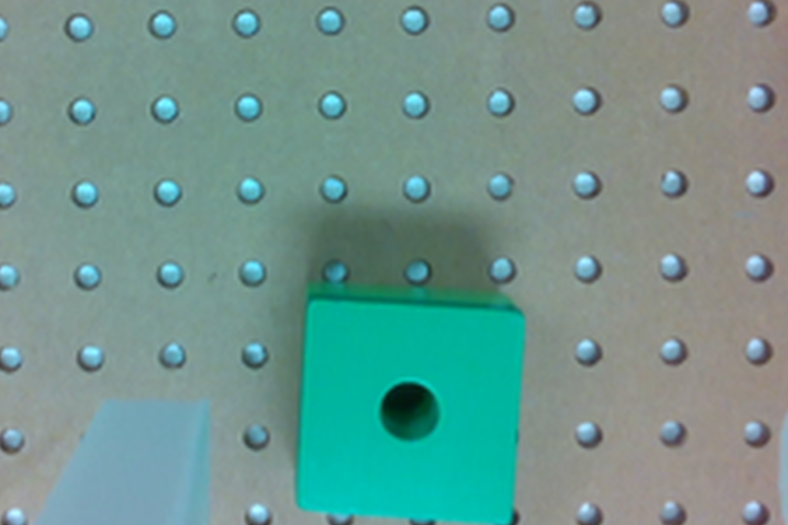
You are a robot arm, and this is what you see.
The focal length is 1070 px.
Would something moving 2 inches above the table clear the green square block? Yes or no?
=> yes
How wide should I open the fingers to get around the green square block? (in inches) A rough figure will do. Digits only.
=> 2
